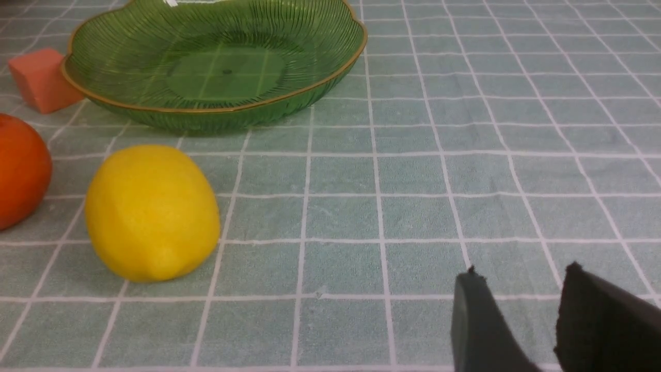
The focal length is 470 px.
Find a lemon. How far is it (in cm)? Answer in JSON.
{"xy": [152, 213], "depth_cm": 23.4}
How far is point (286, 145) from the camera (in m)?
0.355
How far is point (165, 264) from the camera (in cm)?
23.7
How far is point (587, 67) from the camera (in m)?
0.438
